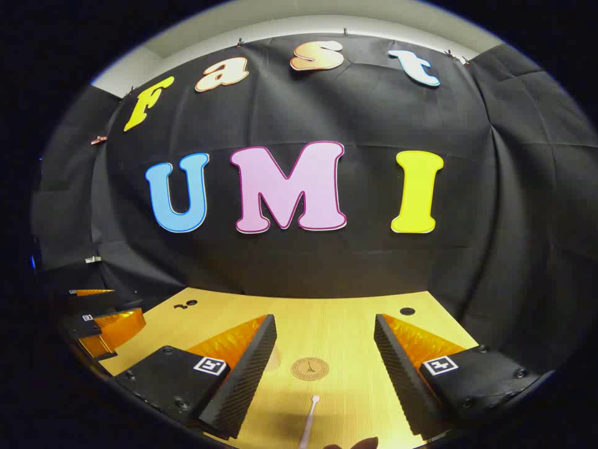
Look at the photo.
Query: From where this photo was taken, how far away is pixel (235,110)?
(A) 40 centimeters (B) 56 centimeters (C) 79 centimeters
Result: (B)
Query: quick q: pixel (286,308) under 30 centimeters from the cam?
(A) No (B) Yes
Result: (A)
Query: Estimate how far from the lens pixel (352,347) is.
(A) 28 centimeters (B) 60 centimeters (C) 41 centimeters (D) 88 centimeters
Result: (C)
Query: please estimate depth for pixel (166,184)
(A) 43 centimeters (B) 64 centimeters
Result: (B)
